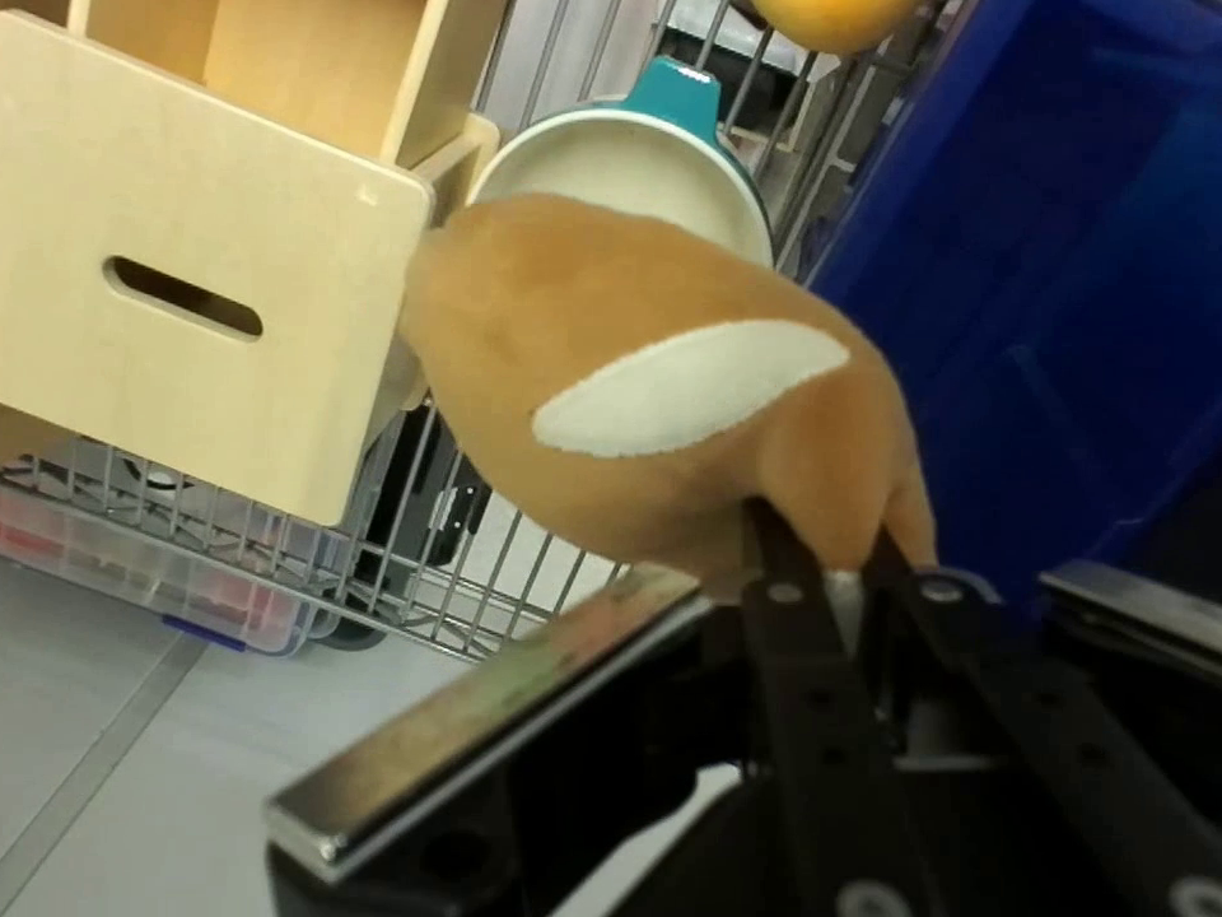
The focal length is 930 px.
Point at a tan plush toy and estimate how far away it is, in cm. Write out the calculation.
Pixel: (662, 390)
Edges: (406, 285), (933, 526)
Size in the image = sqrt((933 - 406)^2 + (526 - 285)^2) = 579 px
Real size ≈ 10.3 cm
Depth = focal length * real size / size in the image = 930 * 10.3 / 579 = 16.5 cm
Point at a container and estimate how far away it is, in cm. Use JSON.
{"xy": [1143, 195], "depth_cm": 37.3}
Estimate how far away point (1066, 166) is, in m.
0.372
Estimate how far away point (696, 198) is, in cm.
39.0
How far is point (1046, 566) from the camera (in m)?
0.355
